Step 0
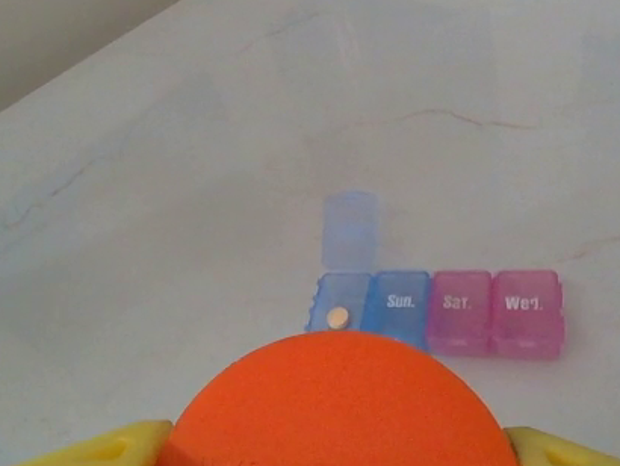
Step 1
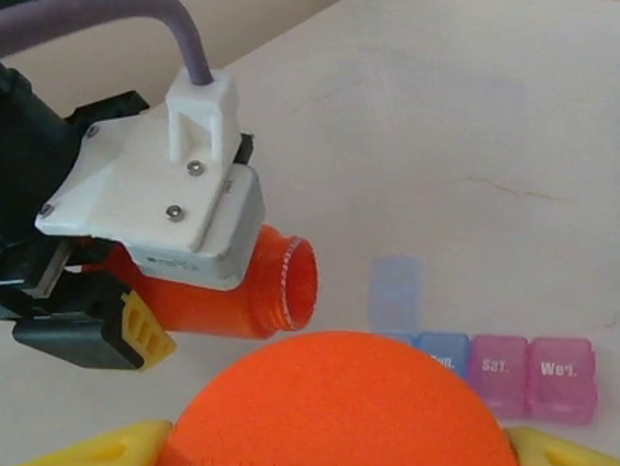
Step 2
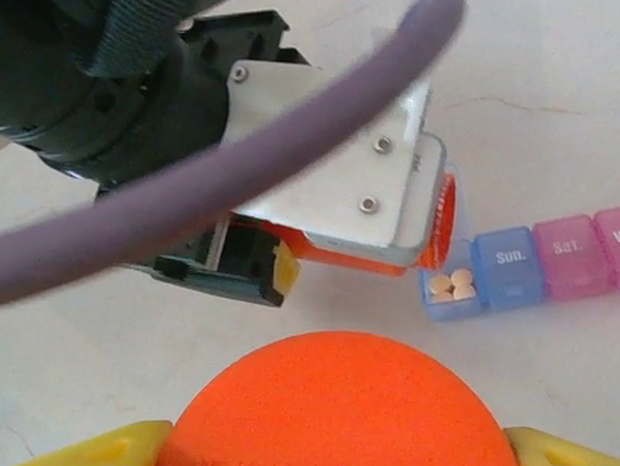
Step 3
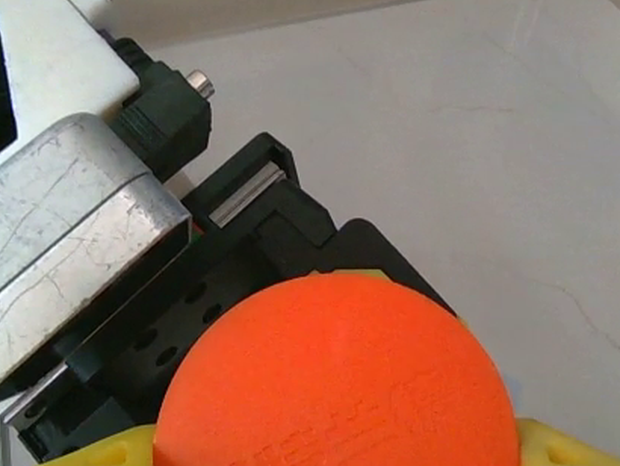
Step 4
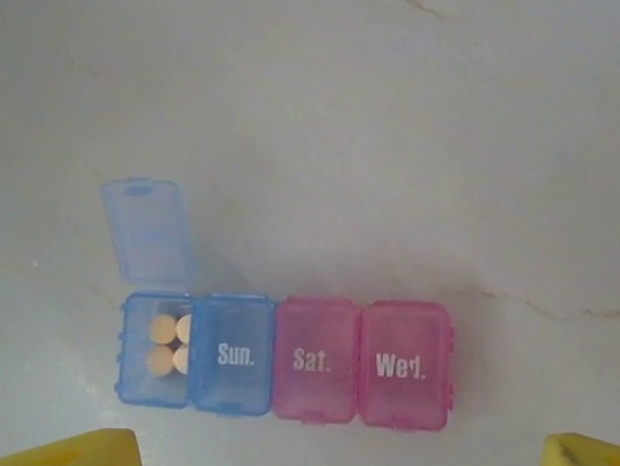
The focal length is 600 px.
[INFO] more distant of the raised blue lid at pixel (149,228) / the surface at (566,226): raised blue lid at pixel (149,228)
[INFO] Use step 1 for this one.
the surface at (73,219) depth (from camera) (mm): 210
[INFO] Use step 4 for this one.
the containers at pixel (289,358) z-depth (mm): 192
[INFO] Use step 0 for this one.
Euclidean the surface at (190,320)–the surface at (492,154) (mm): 203
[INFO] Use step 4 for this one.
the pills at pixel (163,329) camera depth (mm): 208
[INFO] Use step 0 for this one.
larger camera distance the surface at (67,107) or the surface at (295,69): surface at (67,107)
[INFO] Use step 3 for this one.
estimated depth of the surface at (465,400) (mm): 74
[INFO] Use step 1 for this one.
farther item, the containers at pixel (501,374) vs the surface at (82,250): containers at pixel (501,374)
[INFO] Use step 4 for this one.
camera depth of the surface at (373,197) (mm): 217
